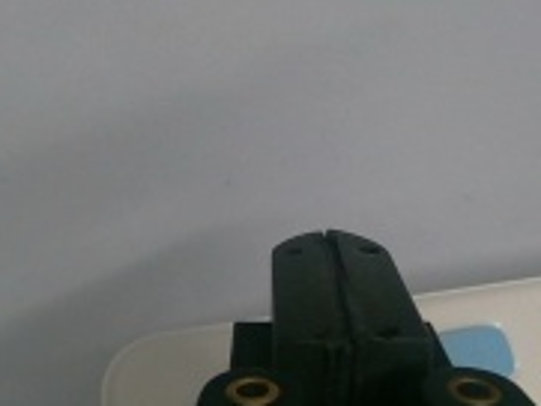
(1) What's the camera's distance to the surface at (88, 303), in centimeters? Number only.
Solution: 15.6
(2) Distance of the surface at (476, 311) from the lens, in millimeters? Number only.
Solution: 139
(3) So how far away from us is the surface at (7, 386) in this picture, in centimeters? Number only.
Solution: 14.4
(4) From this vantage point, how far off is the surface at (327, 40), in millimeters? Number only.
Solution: 206
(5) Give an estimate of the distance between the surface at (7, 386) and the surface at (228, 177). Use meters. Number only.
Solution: 0.076
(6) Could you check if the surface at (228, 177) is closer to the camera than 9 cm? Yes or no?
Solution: No
